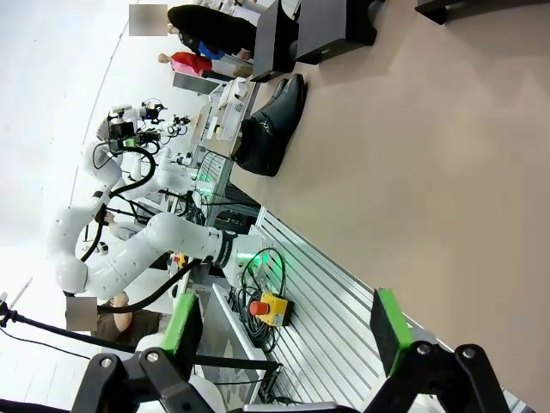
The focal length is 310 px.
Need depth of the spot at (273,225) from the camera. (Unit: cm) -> 103.1
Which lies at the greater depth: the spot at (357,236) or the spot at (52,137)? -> spot at (52,137)
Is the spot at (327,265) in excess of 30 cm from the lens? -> yes
